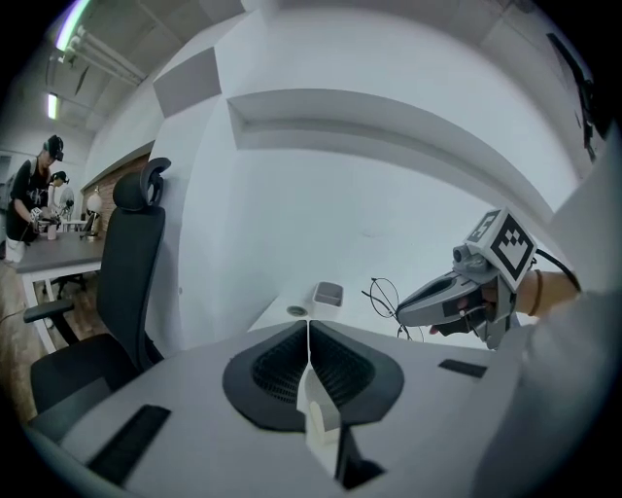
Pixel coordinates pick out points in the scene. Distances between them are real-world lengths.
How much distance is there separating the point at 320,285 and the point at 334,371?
16.97 inches

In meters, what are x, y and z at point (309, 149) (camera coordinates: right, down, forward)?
(0.001, -0.382, 0.491)

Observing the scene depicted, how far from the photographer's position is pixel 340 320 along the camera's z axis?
0.428m

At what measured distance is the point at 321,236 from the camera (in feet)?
1.681

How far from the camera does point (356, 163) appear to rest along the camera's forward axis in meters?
0.476

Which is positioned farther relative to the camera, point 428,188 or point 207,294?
point 207,294

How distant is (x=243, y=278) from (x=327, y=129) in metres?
0.681

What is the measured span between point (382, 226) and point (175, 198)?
0.709m

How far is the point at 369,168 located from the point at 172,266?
761 millimetres

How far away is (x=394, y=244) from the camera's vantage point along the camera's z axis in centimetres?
48.3

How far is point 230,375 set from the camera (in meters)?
0.041

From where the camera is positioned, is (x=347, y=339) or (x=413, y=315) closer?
(x=347, y=339)

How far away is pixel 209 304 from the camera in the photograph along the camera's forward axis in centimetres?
54.4

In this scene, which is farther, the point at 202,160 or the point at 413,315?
the point at 202,160

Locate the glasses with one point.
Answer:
(383, 294)

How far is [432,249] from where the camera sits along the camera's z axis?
46.4 cm

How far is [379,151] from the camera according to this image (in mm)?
460

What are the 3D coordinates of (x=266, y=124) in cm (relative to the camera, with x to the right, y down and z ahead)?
(-18.1, -53.5, 50.2)
